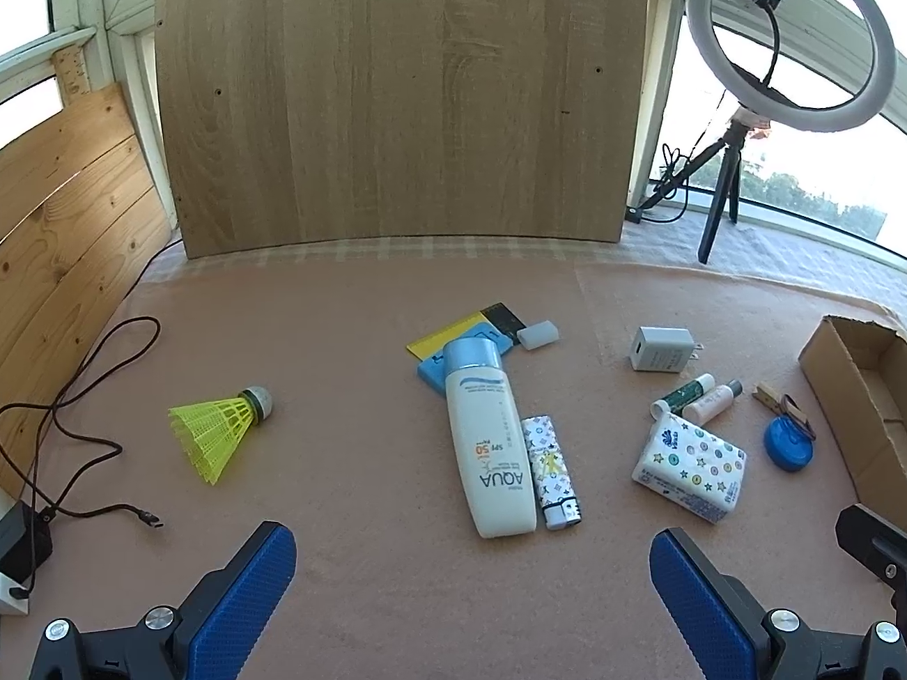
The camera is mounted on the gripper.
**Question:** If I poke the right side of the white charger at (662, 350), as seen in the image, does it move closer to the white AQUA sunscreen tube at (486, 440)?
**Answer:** Yes.

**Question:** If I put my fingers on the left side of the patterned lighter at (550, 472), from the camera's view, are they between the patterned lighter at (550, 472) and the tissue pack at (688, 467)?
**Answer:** No.

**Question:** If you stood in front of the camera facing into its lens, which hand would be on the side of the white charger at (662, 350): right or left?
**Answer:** Left.

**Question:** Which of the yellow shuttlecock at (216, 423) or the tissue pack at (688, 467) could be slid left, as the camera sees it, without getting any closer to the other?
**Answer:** The yellow shuttlecock.

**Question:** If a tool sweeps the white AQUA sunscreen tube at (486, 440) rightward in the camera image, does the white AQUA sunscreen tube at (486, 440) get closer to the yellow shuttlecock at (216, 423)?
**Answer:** No.

